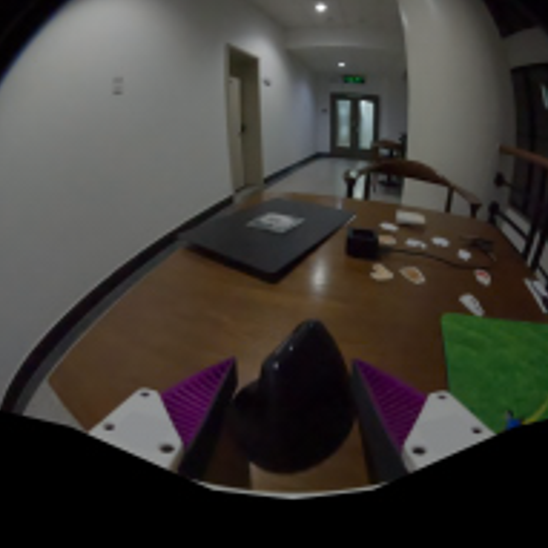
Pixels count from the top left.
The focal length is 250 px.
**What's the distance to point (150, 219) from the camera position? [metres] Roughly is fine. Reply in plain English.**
The distance from the camera to point (150, 219) is 1.86 metres.

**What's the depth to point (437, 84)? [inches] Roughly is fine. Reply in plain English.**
From the viewpoint of this photo, point (437, 84) is 35 inches away.

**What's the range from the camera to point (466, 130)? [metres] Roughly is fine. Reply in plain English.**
From the lens, point (466, 130) is about 0.90 metres away.

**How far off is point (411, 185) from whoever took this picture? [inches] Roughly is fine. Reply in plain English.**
Point (411, 185) appears at a camera distance of 59 inches.

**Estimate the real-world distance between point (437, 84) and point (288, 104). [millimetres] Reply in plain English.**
As the crow flies, point (437, 84) to point (288, 104) is 3629 millimetres.

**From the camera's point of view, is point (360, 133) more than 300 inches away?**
no

